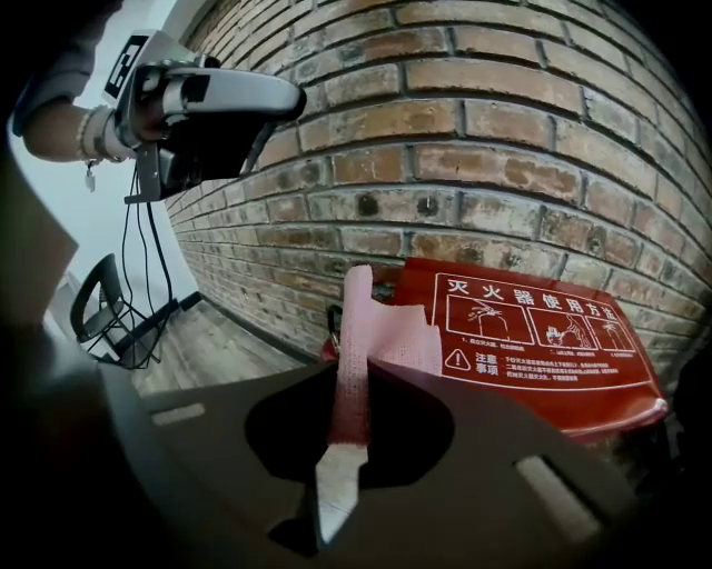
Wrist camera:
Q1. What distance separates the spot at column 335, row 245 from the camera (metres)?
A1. 0.309

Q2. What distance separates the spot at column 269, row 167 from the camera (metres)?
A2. 0.276

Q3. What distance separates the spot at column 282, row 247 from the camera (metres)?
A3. 0.377

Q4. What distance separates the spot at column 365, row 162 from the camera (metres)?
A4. 0.212

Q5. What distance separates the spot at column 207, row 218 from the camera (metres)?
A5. 0.485

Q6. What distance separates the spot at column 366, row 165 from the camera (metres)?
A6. 0.213

